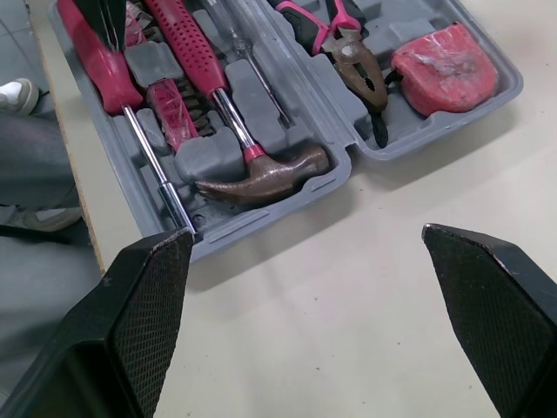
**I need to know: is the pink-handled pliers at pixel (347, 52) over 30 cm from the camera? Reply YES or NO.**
NO

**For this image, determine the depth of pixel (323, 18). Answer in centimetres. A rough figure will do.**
23 cm

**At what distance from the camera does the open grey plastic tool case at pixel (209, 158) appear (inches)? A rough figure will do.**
7 in

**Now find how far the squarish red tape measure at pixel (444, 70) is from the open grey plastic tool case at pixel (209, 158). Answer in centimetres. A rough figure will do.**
15 cm

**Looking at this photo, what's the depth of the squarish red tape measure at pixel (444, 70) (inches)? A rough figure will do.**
8 in

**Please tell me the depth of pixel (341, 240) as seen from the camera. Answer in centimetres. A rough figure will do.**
19 cm

